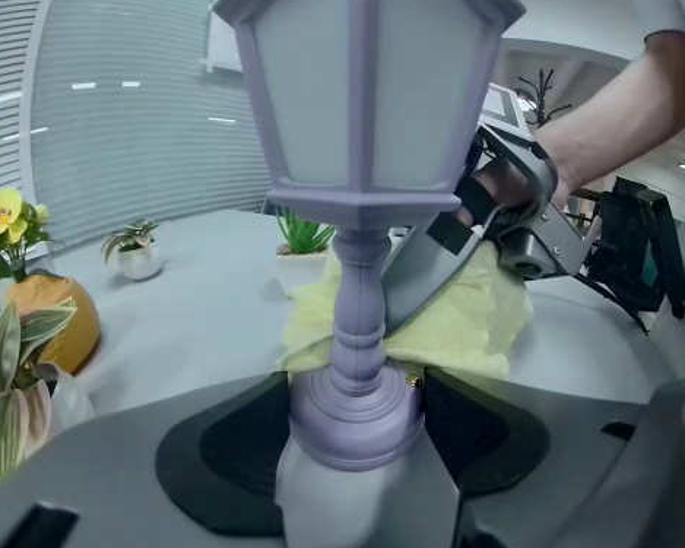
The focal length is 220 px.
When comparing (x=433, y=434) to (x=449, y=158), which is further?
(x=433, y=434)

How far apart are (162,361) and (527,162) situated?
0.261 meters

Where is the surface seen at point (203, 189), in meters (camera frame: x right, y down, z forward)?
(-0.482, -0.285, 0.665)

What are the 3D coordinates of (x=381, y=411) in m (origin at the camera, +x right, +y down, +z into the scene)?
(0.015, 0.056, 0.081)

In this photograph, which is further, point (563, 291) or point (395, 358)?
point (563, 291)

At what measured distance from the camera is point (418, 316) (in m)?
0.105

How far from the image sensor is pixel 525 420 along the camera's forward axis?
0.041 m

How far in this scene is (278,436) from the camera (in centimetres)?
7.9

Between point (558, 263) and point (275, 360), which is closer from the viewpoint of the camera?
point (558, 263)

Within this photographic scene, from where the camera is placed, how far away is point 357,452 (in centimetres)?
7.5

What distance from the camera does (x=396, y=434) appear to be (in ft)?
0.256

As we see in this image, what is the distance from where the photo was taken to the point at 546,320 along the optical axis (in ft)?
0.566

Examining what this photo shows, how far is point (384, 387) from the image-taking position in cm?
8.7

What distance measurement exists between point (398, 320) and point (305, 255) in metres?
0.130

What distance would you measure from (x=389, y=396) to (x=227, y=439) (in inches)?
2.44

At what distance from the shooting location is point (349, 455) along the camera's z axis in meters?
0.076

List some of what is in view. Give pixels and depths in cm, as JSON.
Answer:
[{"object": "lamp", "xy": [365, 78], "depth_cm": 3.2}]

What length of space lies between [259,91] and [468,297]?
0.126 m
